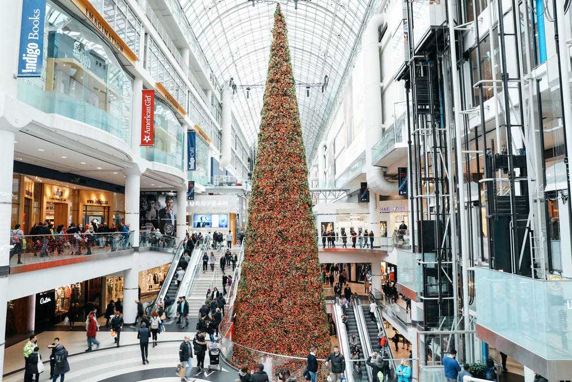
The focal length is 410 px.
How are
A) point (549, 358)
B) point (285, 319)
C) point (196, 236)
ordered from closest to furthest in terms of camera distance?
1. point (549, 358)
2. point (285, 319)
3. point (196, 236)

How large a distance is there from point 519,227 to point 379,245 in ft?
61.1

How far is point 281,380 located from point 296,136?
26.6 ft

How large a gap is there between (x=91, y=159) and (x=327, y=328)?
12.2 meters

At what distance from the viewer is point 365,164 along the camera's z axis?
28.1 metres

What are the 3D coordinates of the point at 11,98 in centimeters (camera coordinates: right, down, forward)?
(-708, -238, 1055)

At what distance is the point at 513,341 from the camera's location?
271 inches

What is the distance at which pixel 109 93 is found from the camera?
15844mm

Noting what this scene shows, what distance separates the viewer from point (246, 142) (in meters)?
79.9

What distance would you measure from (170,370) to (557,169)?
12.1m

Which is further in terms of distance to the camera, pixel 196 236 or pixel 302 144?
pixel 196 236

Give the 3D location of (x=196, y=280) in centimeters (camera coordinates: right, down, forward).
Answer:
(-482, 482, 2205)

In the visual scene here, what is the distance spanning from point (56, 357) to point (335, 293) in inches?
833

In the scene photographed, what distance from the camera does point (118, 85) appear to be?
55.8ft

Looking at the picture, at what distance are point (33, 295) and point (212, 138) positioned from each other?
88.1 feet

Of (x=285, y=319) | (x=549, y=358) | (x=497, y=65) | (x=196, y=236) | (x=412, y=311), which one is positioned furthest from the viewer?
(x=196, y=236)

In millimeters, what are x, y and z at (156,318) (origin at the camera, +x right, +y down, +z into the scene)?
(-4771, 4707, 15086)

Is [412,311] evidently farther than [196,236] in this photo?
No

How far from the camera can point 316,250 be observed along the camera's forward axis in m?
14.2

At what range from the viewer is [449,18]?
39.6 feet

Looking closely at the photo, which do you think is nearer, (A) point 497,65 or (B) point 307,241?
(A) point 497,65

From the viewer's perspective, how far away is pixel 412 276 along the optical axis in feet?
48.0

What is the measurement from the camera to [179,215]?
102 feet
